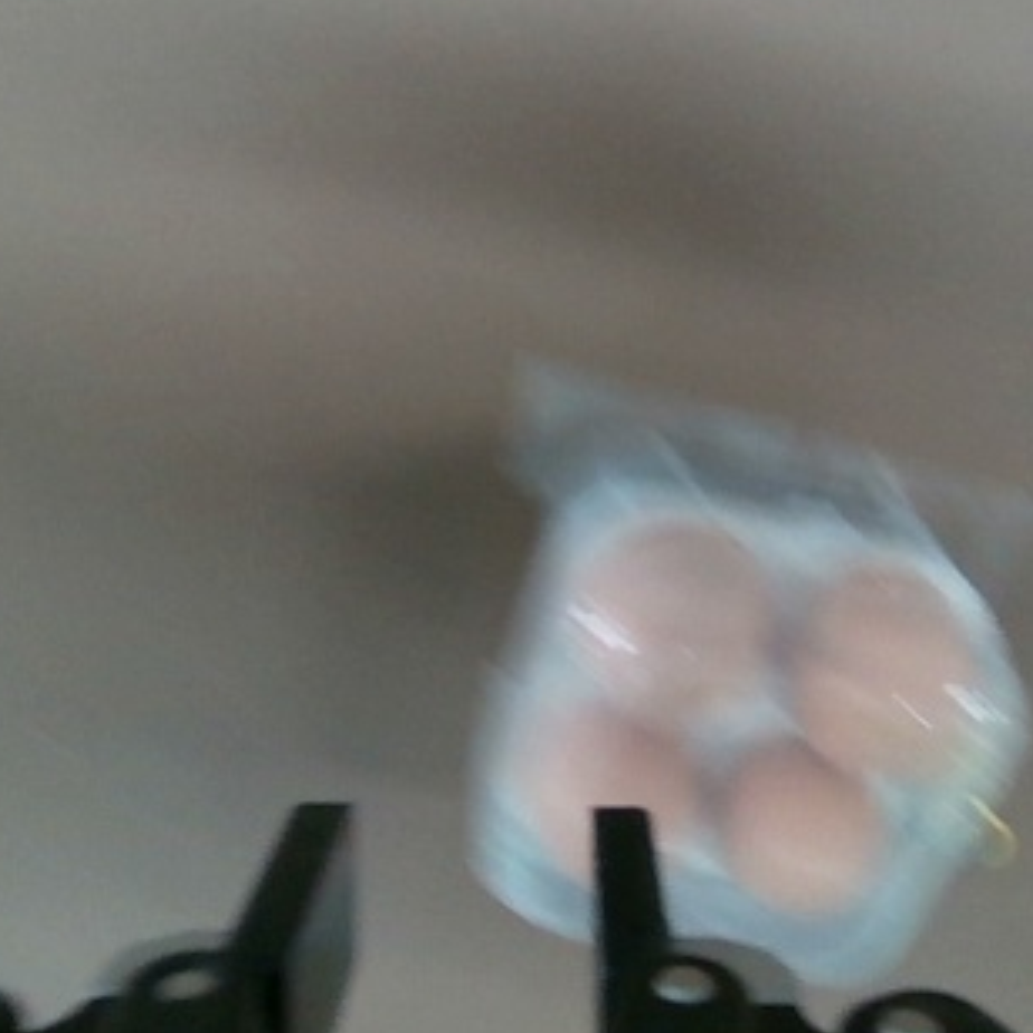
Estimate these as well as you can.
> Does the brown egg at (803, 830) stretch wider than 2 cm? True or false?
true
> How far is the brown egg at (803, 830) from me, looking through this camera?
approximately 291 mm
